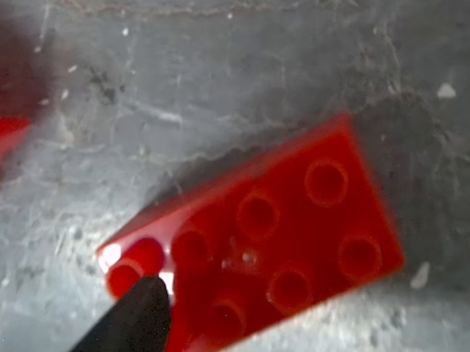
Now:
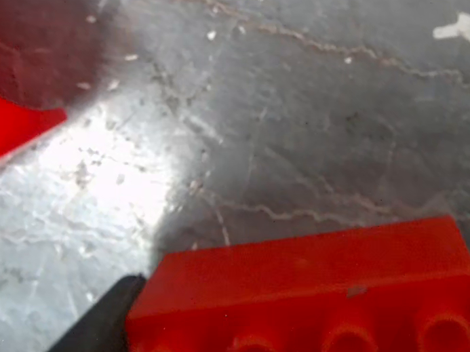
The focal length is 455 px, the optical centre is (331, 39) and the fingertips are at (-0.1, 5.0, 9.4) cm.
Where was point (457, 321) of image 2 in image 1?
[331, 164]
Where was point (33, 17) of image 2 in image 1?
out of view
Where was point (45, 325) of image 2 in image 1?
[59, 308]
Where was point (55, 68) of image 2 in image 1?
[21, 95]
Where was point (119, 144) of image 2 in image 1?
[80, 139]
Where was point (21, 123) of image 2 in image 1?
out of view
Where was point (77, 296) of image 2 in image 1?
[78, 276]
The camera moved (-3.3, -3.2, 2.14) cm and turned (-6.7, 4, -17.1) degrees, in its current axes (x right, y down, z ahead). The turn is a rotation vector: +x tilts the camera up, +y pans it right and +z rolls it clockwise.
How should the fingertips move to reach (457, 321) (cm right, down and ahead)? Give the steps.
Match in image 1: (331, 164)
Lens distortion: small
With the camera's turn undone = (331, 164) rotated by (6.7, -4, 17.1) degrees = (272, 99)
Shift in y = 99 - 321 = -222 px
Pixels from centre = 99 - 39 = 60 px
Depth = (focal length * move down - pixels from centre * move ahead) / shift = (455 * (-3.2) - 60 * 2.14) / (-222) = (-1456 - 128.4) / (-222) = -1584.4 / (-222) = 7.1 cm
Right of the camera ≈ 2.0 cm
Down from the camera ≈ 4.2 cm
Offset = (right, down, depth) - fingertips = (2.0, 4.2, 7.1) - (-0.1, 5.0, 9.4) = (2.1, -0.8, -2.3) cm
Between the fingers? no
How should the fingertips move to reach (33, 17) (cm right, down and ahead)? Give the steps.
Match in image 1: out of view, so can't triangulate
Depth by eye ≈ 9.4 cm
Right of the camera = (x - centre x) * depth / focal length = (33 - 331) * 9.4 / 455 = -6.2 cm
Down from the camera = (y - centre y) * depth / focal length = (17 - 39) * 9.4 / 455 = -0.5 cm
Offset = (right, down, depth) - fingertips = (-6.2, -0.5, 9.4) - (-0.1, 5.0, 9.4) = (-6.1, -5.5, 0.0) cm
Between the fingers? no
